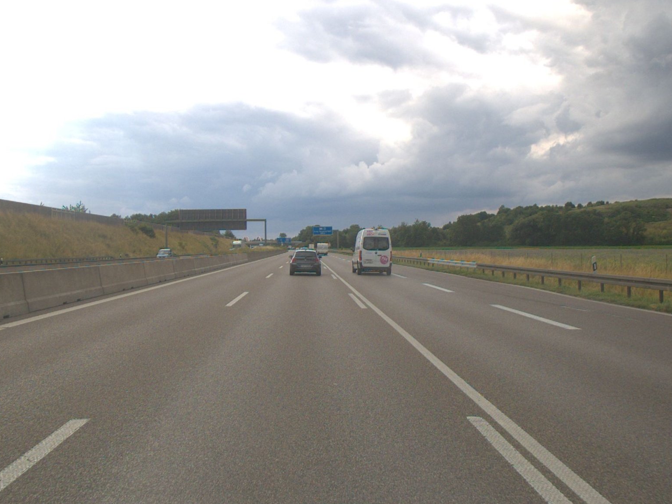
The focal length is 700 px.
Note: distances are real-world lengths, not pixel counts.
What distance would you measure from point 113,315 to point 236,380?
8900 millimetres

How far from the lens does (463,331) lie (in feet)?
46.0

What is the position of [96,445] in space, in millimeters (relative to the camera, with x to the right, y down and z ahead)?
(-1928, 1484, 5630)

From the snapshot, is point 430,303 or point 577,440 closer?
point 577,440

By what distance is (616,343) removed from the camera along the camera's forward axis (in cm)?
1228

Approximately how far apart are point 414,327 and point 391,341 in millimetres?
2432

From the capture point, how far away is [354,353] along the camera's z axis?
10826 millimetres

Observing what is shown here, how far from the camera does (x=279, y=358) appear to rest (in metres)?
10.0

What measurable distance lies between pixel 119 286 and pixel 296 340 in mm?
13369

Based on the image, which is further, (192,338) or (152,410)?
(192,338)

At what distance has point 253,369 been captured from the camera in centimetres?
917

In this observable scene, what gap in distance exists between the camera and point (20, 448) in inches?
214

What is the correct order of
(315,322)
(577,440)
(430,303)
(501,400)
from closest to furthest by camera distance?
1. (577,440)
2. (501,400)
3. (315,322)
4. (430,303)

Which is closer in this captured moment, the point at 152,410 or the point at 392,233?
the point at 152,410

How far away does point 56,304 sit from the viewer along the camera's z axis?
17.6m

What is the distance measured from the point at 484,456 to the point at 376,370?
388cm

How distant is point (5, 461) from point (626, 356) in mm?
8959

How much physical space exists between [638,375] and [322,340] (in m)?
5.05

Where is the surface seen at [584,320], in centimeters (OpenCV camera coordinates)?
(578, 151, 1648)

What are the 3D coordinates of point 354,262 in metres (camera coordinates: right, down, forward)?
(1.16, 0.65, 44.72)

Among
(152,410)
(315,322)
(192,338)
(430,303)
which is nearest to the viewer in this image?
(152,410)

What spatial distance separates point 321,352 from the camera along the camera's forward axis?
1072cm

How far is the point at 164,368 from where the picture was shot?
9.11 m
